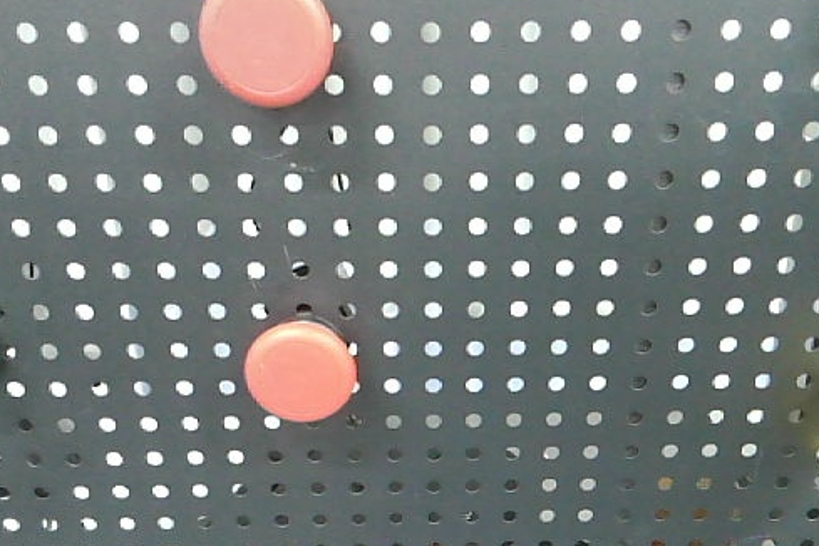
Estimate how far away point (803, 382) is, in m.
0.320
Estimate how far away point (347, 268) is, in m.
0.295
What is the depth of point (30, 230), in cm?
28.9
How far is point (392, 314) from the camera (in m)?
0.304
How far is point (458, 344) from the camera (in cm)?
30.8
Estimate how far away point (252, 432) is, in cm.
32.4
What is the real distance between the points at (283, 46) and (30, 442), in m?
0.189
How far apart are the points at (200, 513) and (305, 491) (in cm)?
4.5
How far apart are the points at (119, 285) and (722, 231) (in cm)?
21.7
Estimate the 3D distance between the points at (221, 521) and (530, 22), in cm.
22.4
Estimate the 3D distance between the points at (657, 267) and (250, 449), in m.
0.171
